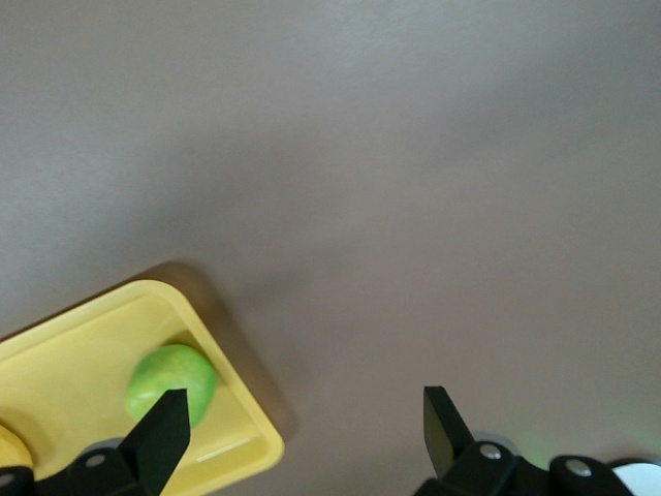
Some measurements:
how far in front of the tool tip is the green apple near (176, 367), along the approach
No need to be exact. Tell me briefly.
Roughly 19cm.
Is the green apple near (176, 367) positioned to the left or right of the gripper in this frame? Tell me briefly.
Left.
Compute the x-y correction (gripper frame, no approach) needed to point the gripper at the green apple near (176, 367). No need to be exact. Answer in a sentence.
The gripper should go 13cm left and 7cm down.
